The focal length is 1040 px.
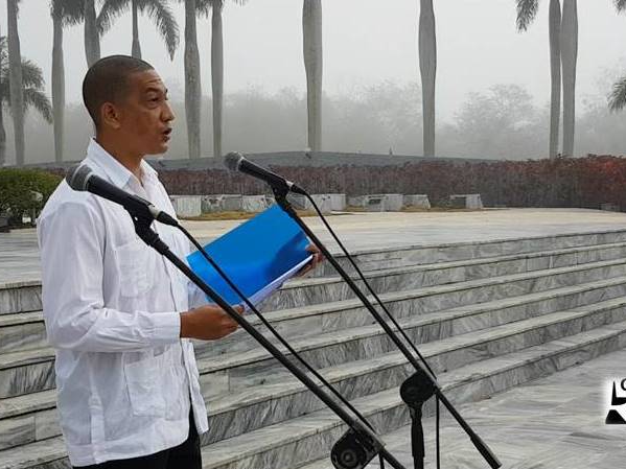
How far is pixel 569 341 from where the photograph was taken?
8983 mm

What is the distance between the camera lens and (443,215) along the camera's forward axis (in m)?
19.7

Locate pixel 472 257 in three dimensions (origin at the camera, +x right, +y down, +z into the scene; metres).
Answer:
(1.56, 0.22, 10.19)

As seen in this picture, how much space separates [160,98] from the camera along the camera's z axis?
245cm

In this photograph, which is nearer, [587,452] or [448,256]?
[587,452]

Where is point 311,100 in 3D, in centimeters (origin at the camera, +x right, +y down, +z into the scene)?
(-3, -421, 3285)

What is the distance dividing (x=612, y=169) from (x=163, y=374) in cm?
2167

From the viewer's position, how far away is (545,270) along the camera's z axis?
1079cm

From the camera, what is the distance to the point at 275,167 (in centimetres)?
2821

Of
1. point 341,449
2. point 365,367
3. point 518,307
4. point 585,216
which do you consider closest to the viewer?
point 341,449

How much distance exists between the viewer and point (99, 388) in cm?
239

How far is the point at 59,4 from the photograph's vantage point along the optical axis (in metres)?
40.3

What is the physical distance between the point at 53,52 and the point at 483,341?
119ft

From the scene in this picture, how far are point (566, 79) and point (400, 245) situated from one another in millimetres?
26007

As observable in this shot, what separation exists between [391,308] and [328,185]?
1912cm

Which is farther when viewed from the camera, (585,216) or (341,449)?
(585,216)

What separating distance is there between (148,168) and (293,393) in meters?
3.53

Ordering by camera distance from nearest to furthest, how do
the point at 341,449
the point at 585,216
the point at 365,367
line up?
the point at 341,449 → the point at 365,367 → the point at 585,216

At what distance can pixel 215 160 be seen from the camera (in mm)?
31761

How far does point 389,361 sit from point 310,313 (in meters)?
0.62

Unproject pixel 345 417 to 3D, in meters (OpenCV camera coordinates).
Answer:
(0.06, 0.35, 2.03)

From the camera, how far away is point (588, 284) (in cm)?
1094

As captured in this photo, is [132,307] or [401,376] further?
[401,376]
